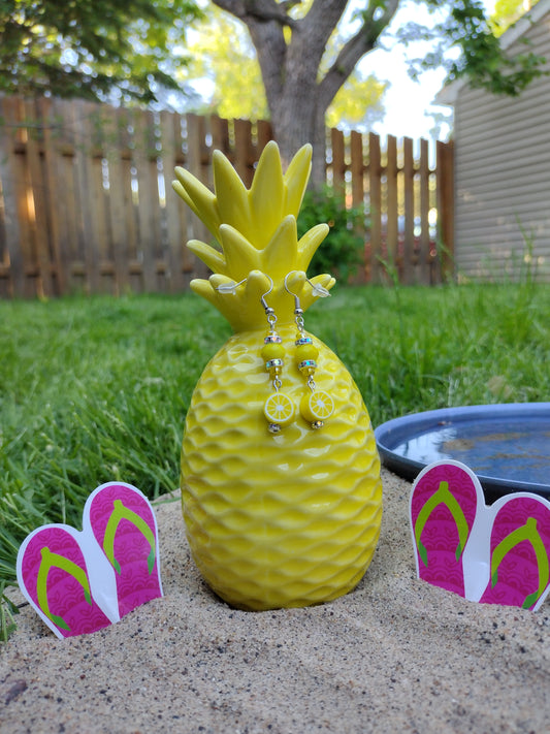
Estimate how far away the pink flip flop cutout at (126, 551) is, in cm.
25.2
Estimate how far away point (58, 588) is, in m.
0.238
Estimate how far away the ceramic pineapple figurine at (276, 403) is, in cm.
23.7
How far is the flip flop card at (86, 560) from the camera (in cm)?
24.3
